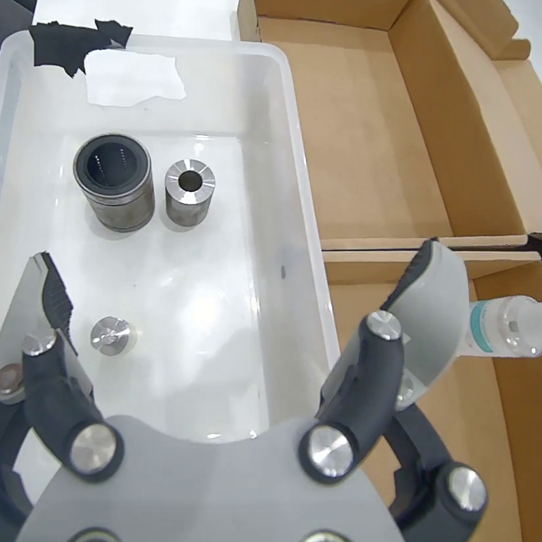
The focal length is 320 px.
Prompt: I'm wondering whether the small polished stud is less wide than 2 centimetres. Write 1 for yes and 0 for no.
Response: 0

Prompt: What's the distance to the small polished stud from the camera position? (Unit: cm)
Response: 22.8

